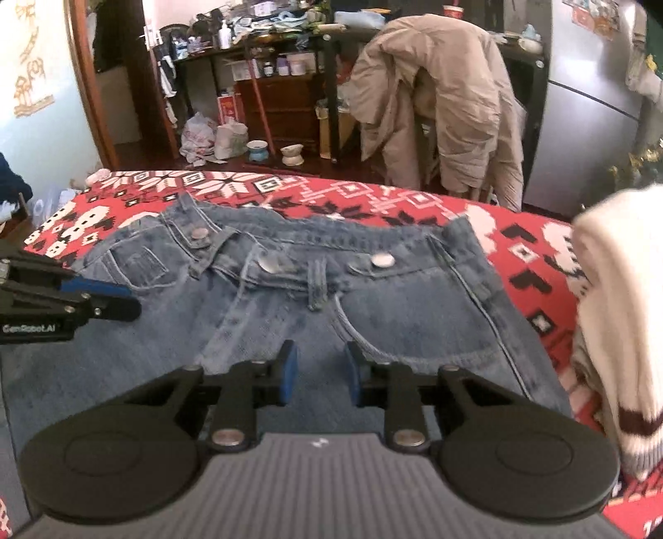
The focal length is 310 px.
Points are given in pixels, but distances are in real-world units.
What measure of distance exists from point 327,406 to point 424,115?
0.908 m

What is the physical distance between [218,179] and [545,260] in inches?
15.59

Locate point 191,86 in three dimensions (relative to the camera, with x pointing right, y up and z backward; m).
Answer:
(-0.967, 1.412, -1.864)

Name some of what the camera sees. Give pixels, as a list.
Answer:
- fridge (589,104)
- cream knit garment (622,315)

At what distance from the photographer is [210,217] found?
294 mm

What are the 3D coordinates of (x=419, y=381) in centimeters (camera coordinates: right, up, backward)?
(3.0, -3.2, -8.4)

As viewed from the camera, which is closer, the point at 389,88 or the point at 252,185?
the point at 252,185

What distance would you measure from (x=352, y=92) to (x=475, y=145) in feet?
1.344

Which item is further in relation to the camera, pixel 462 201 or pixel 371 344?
pixel 462 201

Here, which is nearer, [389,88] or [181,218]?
[181,218]

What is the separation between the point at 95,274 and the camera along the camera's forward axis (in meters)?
0.238

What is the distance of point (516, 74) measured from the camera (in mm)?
872

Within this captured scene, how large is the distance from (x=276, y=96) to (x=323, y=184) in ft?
4.616

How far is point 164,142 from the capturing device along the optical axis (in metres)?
1.933

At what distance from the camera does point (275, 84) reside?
1404mm

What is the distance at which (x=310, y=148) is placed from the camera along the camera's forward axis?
1.588 m

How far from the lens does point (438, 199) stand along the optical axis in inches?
12.35

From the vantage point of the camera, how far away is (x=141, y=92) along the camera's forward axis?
2.001 m
